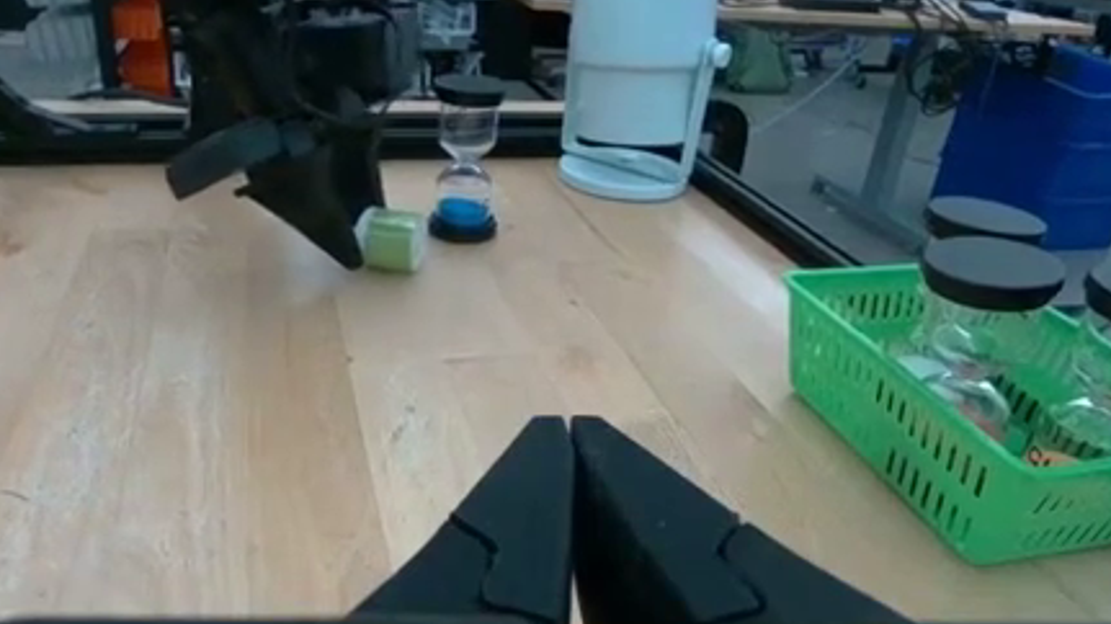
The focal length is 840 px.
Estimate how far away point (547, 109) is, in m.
0.743
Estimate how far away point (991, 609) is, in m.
0.290
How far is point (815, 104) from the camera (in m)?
3.857
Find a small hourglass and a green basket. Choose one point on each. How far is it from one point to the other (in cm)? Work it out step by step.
Small hourglass: at (470, 94), depth: about 50.5 cm
Green basket: at (1009, 509), depth: about 28.8 cm
Gap across the image: about 27.5 cm
Depth gap = 50.5 - 28.8 = 21.7 cm
Distance = sqrt(gap across the image^2 + depth gap^2) = sqrt(27.5^2 + 21.7^2) = 35.0 cm
